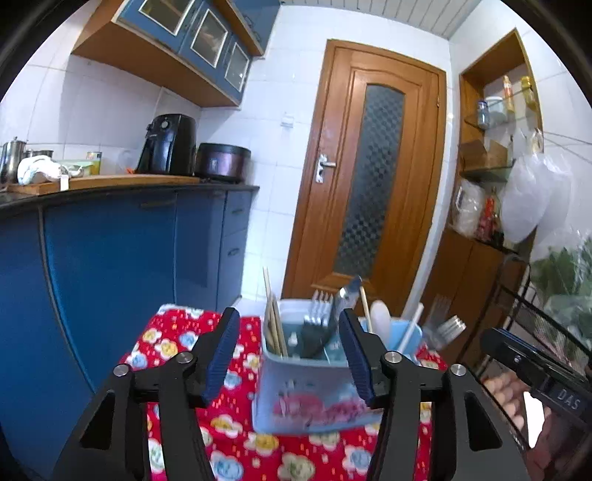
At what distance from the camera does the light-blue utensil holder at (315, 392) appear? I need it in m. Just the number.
0.186

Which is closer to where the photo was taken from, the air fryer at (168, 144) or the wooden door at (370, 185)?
air fryer

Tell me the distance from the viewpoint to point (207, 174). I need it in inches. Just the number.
42.6

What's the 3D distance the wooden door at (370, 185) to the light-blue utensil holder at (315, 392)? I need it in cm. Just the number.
130.8

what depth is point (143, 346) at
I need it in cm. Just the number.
29.2

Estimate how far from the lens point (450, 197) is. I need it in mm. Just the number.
1116

